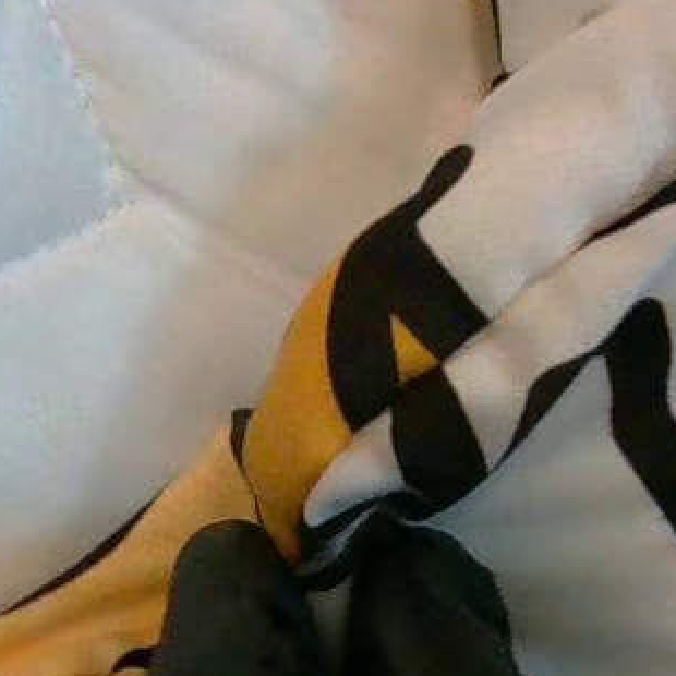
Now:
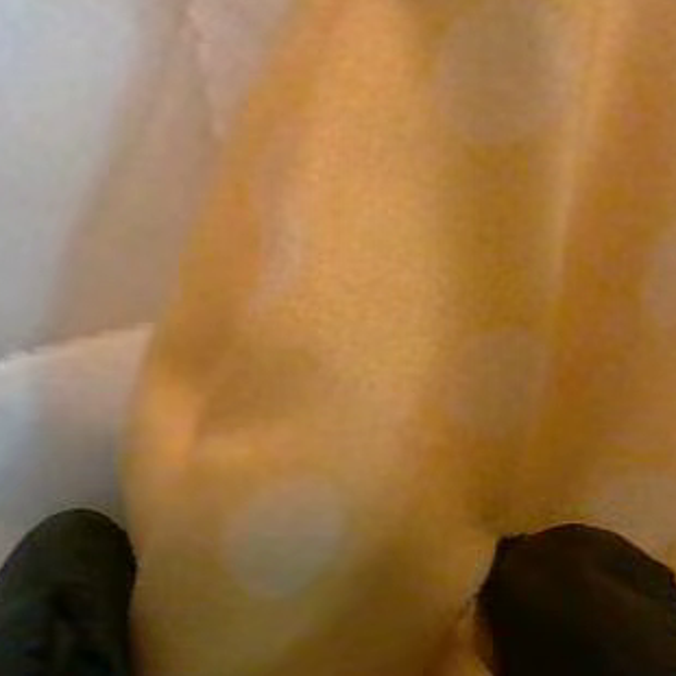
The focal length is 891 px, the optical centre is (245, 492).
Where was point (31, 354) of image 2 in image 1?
out of view
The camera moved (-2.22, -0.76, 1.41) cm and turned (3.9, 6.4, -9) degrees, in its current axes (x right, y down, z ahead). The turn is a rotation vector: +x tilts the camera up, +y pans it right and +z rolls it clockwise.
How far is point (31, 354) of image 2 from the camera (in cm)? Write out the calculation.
Match in image 1: out of view, so can't triangulate
Depth ≈ 9.0 cm
